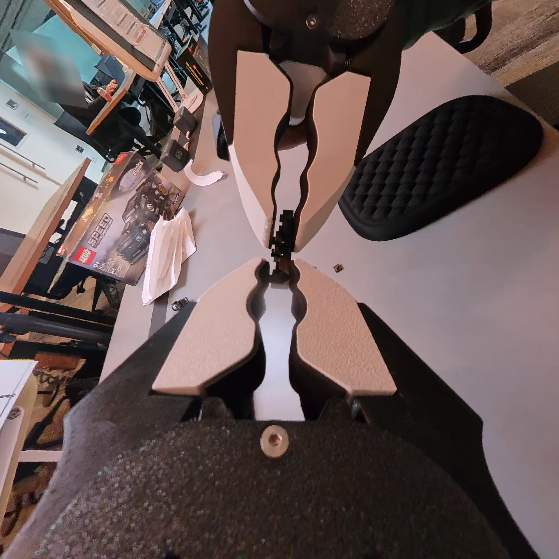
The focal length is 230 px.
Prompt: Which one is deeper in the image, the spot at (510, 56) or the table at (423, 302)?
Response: The spot at (510, 56)

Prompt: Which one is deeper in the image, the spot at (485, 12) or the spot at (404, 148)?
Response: The spot at (485, 12)

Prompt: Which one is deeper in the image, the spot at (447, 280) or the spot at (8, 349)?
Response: The spot at (8, 349)

